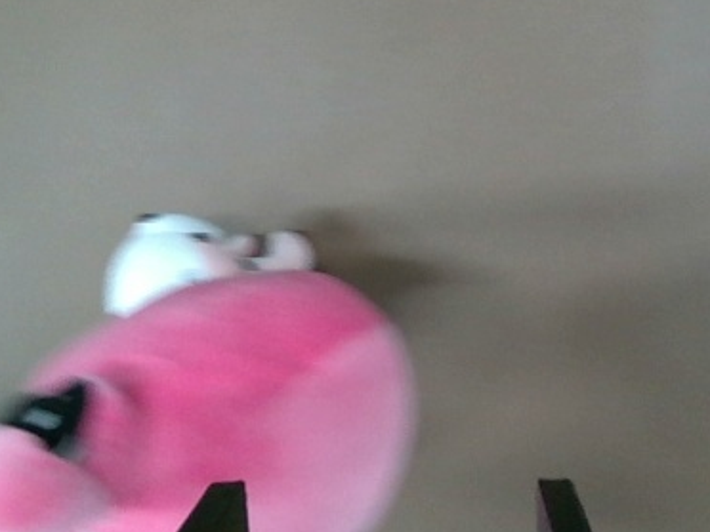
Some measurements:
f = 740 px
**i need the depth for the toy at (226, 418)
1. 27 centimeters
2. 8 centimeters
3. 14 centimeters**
1

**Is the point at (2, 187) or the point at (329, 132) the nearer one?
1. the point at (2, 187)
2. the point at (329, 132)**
2

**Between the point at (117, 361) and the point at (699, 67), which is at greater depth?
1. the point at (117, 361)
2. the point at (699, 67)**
2

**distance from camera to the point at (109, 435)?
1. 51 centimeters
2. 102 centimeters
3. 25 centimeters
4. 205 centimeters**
3

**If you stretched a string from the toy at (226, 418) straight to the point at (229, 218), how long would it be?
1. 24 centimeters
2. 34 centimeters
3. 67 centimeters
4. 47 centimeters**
4

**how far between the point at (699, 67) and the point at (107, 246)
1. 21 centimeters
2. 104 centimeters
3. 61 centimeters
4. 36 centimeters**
3

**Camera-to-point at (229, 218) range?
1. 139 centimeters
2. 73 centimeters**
2

